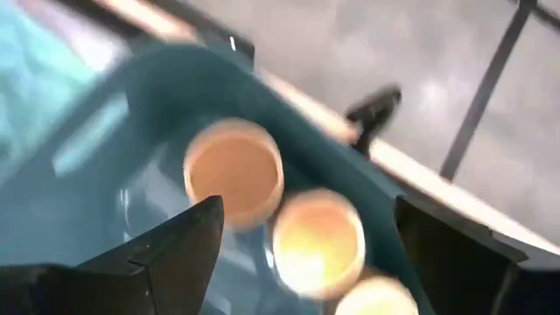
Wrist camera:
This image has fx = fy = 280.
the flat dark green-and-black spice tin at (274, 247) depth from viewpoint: No flat dark green-and-black spice tin in this image.
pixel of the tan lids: (234, 171)
